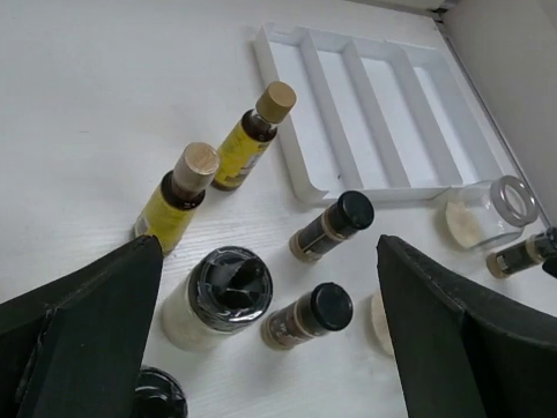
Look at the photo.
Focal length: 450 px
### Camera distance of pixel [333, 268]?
About 523 millimetres

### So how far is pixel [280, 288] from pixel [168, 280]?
About 119 millimetres

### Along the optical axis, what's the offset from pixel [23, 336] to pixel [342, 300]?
About 310 millimetres

